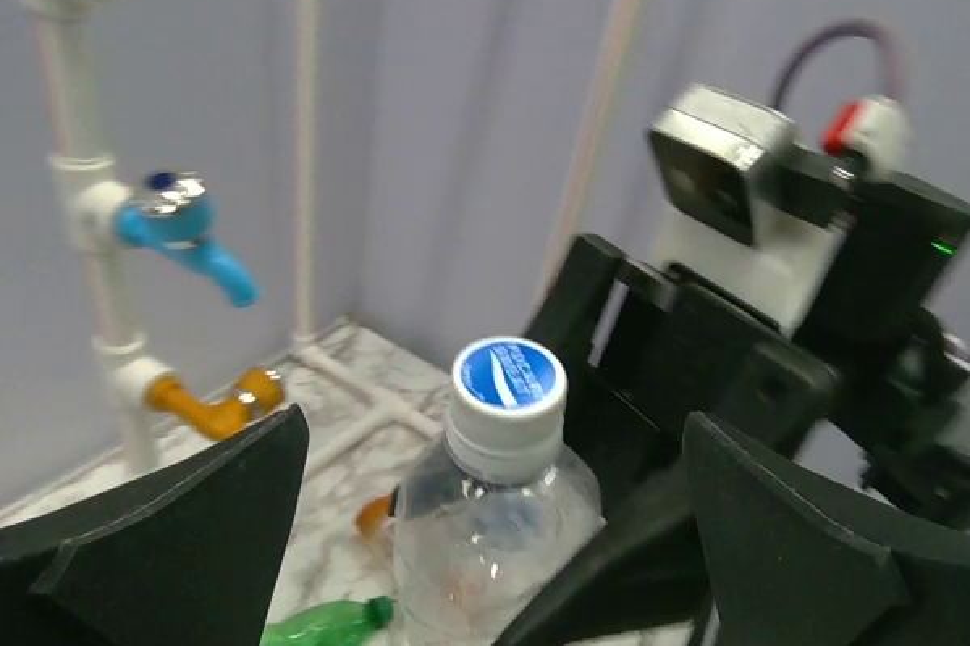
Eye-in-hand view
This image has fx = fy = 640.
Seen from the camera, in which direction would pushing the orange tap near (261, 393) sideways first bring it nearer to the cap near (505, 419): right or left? Right
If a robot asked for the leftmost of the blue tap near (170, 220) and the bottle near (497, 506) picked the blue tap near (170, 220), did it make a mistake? No
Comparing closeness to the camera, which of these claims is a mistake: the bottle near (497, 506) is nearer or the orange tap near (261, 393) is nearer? The orange tap is nearer
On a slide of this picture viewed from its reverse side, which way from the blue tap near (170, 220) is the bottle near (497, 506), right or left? Left
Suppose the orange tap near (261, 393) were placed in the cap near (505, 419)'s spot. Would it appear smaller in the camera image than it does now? No
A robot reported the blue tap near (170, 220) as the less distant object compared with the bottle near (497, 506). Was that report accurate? No
